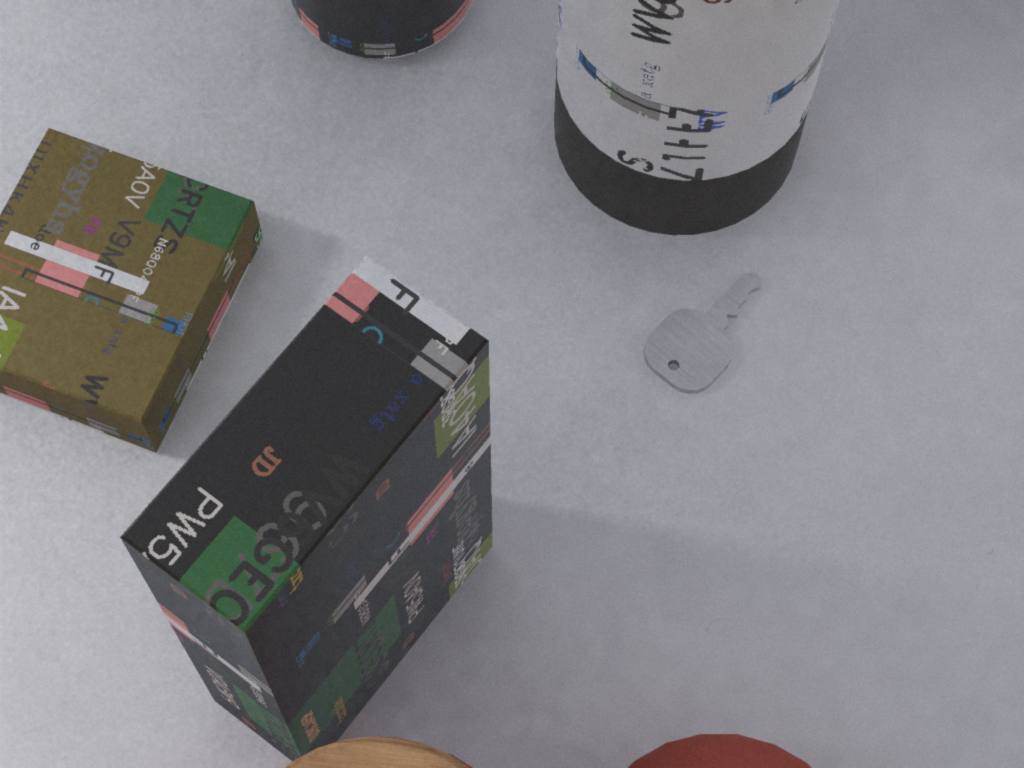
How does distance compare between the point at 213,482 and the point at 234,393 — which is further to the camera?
the point at 234,393

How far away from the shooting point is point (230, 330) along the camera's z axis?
669mm

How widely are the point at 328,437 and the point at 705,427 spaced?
0.692 ft

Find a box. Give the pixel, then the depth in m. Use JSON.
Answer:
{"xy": [328, 512], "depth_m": 0.468}

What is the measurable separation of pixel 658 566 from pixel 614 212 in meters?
0.128

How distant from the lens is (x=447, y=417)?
0.497m

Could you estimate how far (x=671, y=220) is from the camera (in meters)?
0.674

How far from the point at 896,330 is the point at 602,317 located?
10.1 centimetres

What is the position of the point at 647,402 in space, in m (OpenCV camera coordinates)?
(0.046, 0.006, 0.659)

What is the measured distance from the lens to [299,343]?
1.592ft

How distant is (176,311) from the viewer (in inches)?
25.20

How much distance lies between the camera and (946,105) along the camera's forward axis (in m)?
0.705

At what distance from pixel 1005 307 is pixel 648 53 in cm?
17.4

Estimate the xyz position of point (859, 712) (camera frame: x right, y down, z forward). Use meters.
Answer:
(0.110, 0.104, 0.618)

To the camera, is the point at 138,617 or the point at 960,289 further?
the point at 960,289

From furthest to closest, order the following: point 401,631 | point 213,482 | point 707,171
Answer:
point 707,171 > point 401,631 > point 213,482

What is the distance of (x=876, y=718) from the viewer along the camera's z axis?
61.8 centimetres

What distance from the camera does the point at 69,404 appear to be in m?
0.639
